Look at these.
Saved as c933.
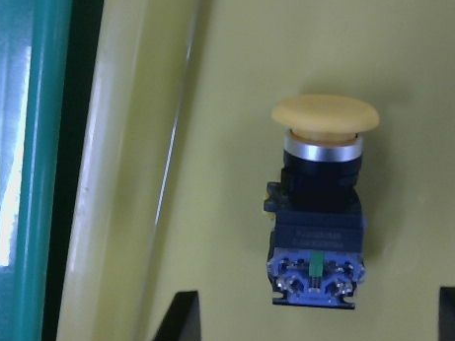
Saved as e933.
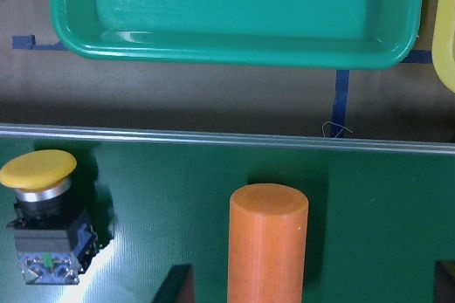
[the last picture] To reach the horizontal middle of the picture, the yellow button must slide right.
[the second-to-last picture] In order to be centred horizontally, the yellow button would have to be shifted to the left.
